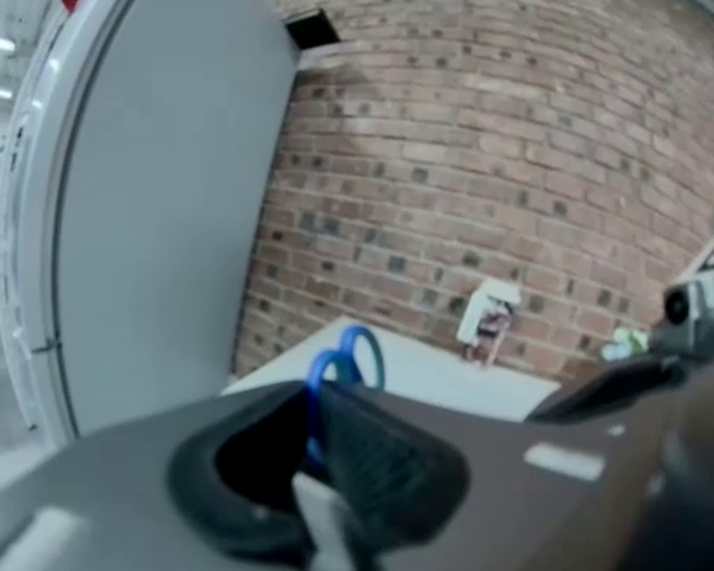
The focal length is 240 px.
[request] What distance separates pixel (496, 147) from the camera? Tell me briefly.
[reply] Measured from the camera, pixel (496, 147) is 20.5 inches away.
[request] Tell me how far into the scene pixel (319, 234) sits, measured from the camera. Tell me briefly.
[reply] Pixel (319, 234) lies at roughly 25.7 inches from the camera.
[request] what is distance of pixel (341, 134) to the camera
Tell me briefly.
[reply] The distance between the lens and pixel (341, 134) is 23.9 inches.
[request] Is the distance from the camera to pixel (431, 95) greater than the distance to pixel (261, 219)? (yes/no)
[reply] no
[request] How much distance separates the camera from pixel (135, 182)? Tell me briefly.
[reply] The distance between the lens and pixel (135, 182) is 10.5 inches.
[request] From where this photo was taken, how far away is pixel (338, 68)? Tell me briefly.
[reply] The photo places pixel (338, 68) at a depth of 22.9 inches.
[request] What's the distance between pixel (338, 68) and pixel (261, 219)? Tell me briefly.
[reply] The estimated distance from pixel (261, 219) to pixel (338, 68) is 21.5 inches.
